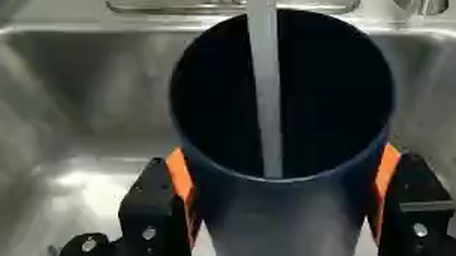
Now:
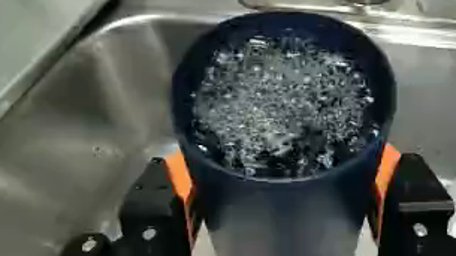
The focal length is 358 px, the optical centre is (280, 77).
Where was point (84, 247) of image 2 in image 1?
on the gripper
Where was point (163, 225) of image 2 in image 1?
on the gripper
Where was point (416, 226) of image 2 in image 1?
on the gripper
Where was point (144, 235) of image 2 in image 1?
on the gripper
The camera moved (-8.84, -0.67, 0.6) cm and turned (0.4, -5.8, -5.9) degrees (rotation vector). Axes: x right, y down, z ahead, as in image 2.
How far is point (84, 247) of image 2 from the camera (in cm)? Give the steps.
Same point in image 1: it moves with the camera, so can't triangulate
Depth by eye ~ 11.9 cm
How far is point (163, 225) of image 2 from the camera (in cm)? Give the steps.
Same point in image 1: it moves with the camera, so can't triangulate
Depth by eye ~ 12.3 cm
